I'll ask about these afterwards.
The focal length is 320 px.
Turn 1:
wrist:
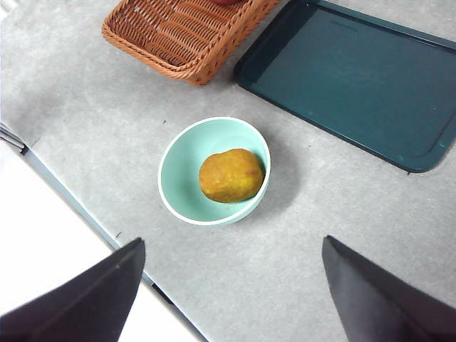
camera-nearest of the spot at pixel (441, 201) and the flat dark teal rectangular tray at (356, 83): the spot at pixel (441, 201)
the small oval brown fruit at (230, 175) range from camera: 0.328 m
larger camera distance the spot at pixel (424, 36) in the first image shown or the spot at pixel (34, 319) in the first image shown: the spot at pixel (424, 36) in the first image shown
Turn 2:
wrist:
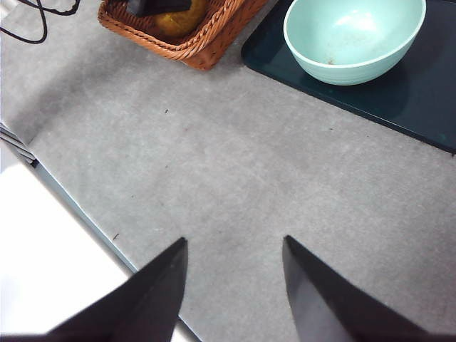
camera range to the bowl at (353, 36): 0.345 m
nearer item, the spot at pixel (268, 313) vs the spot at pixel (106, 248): the spot at pixel (268, 313)
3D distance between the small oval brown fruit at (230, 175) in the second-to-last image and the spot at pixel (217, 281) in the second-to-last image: 0.113 m
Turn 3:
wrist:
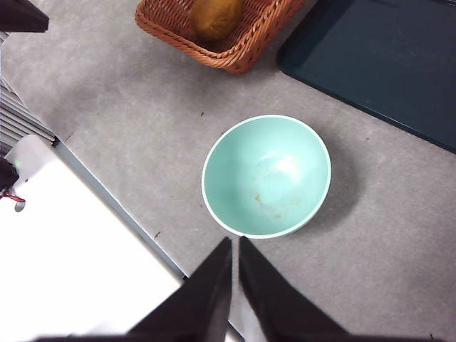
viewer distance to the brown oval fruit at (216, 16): 0.397 m
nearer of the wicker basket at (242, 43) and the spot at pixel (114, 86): the wicker basket at (242, 43)
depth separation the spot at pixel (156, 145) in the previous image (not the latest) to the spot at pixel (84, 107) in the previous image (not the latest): 0.068 m
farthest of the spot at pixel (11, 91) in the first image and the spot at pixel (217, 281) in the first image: the spot at pixel (11, 91) in the first image
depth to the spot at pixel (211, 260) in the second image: 0.302 m
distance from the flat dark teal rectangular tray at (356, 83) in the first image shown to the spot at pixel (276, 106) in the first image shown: 0.097 m
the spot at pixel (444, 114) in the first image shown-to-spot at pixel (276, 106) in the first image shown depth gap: 0.063 m
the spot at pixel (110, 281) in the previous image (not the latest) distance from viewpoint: 0.325 m
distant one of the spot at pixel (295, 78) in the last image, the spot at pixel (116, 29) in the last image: the spot at pixel (116, 29) in the last image
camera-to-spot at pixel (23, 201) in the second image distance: 0.411 m
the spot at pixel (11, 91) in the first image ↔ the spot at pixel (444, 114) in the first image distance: 0.643 m
